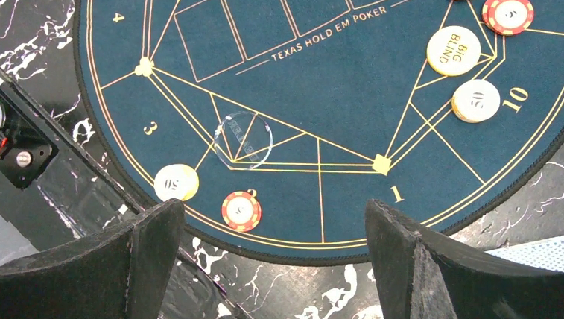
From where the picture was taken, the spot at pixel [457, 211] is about 306 millimetres away.
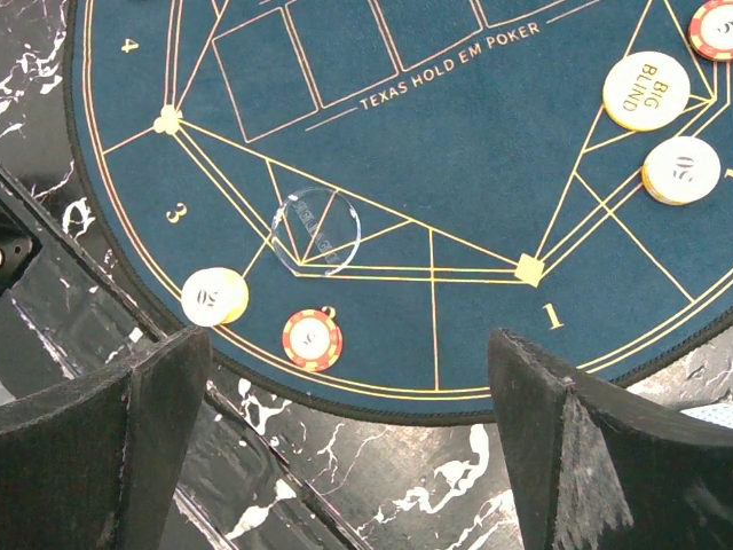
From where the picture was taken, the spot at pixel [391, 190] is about 346 millimetres away.
